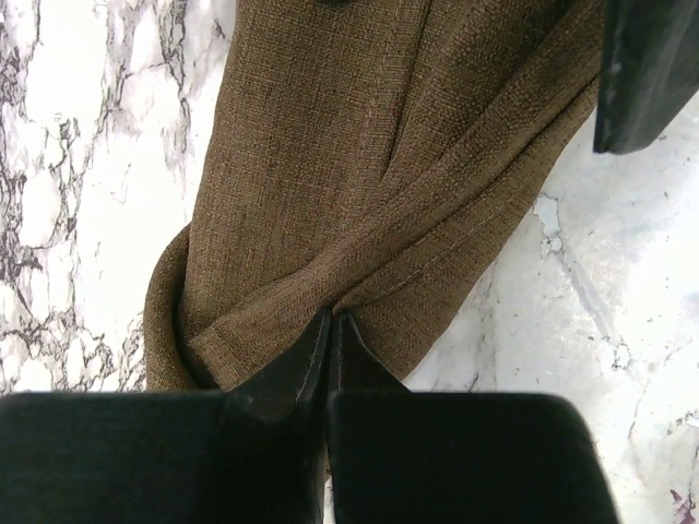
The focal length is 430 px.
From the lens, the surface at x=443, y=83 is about 11.5 centimetres away.
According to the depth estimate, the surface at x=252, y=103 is 14.0 centimetres from the camera.
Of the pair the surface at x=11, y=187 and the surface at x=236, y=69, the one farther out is the surface at x=11, y=187.
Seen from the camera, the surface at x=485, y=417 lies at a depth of 3.2 centimetres.
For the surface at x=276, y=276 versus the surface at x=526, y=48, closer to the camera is the surface at x=526, y=48.
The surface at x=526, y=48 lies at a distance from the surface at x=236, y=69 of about 8.8 centimetres.
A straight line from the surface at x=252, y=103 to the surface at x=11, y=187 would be 14.7 centimetres long.
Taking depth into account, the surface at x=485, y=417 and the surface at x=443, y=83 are 10.4 centimetres apart.
